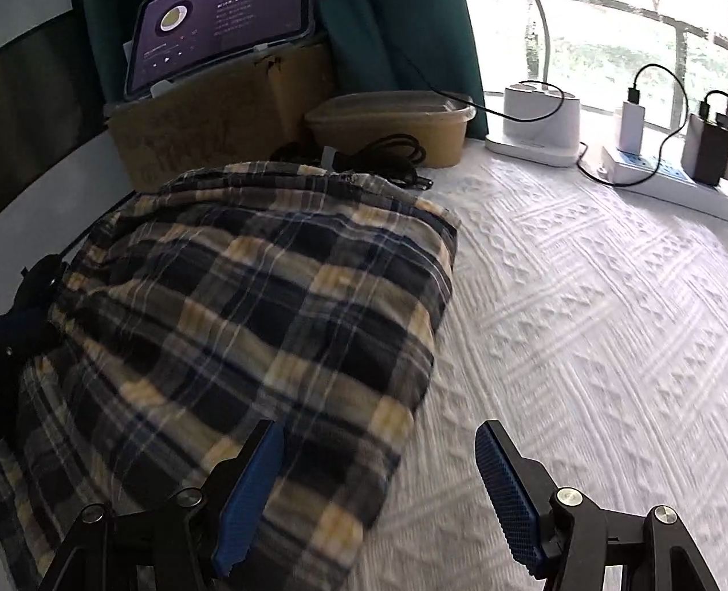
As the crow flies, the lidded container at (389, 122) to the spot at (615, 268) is 21.4 cm.
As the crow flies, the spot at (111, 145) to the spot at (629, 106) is 66.6 cm.
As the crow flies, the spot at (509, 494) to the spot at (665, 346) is 13.5 cm.
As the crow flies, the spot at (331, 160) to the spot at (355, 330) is 21.2 cm.
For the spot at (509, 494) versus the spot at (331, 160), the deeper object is the spot at (331, 160).
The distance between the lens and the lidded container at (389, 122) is 28.3 cm.
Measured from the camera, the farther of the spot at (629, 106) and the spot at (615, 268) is the spot at (629, 106).
